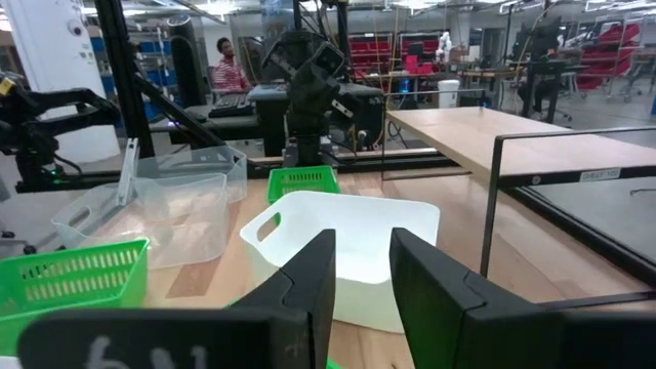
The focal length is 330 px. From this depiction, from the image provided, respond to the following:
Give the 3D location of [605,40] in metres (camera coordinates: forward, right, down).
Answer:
(2.817, 2.339, -1.257)

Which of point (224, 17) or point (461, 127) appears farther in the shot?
point (224, 17)

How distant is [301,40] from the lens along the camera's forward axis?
545 millimetres

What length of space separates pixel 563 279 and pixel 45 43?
9.311 feet

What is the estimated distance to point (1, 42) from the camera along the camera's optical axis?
227.7cm

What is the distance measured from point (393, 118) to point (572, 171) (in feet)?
1.084

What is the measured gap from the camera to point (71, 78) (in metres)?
2.170

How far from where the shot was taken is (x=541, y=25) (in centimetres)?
290.4

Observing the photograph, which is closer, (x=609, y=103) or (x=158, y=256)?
(x=158, y=256)

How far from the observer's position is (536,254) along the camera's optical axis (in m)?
0.417

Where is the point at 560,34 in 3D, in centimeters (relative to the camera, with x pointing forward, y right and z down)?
(288.6, 200.3, -134.2)

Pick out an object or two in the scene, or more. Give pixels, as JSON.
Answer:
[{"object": "person", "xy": [222, 62]}]

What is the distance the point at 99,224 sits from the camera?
50.6 cm

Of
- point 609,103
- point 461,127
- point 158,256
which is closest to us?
point 158,256

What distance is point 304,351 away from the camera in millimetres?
48

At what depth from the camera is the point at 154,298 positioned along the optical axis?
356 millimetres

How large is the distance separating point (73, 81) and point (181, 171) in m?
2.222

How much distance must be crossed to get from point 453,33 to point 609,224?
124.12 inches
